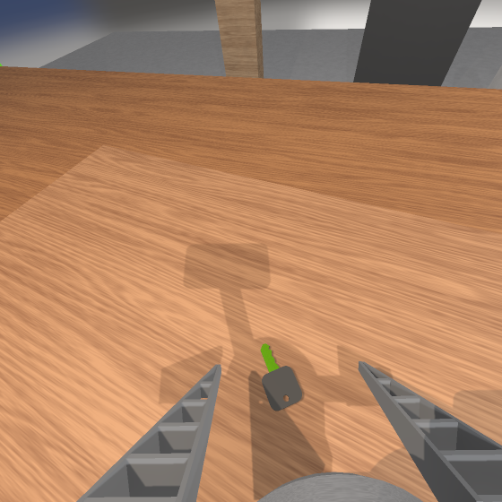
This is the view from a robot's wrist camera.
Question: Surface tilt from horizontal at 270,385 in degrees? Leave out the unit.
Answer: 0

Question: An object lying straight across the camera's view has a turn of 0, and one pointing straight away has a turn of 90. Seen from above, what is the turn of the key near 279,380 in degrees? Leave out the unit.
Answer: 69

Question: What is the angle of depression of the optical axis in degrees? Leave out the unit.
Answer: 54

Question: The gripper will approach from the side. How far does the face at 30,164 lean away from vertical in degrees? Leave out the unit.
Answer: 90

